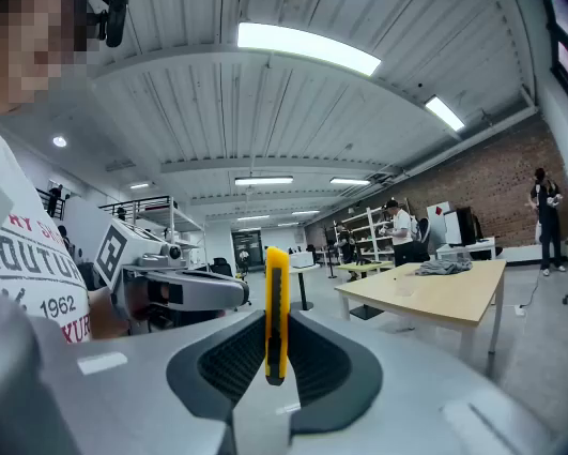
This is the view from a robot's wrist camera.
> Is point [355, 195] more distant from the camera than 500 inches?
No.
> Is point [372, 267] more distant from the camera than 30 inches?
Yes.
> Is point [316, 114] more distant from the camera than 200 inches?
No.
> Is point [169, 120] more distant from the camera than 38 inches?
Yes.
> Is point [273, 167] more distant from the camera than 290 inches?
No.
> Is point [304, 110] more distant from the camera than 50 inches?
Yes.
